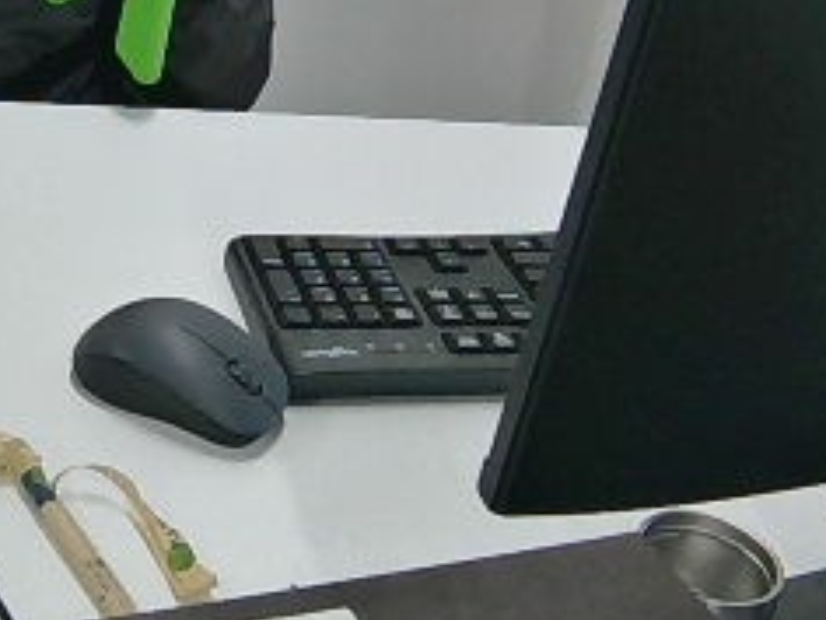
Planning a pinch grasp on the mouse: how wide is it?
Approx. 61 mm.
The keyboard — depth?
Approx. 832 mm.
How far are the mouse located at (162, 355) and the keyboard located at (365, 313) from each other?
Approx. 126 mm.
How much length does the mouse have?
Approx. 103 mm.
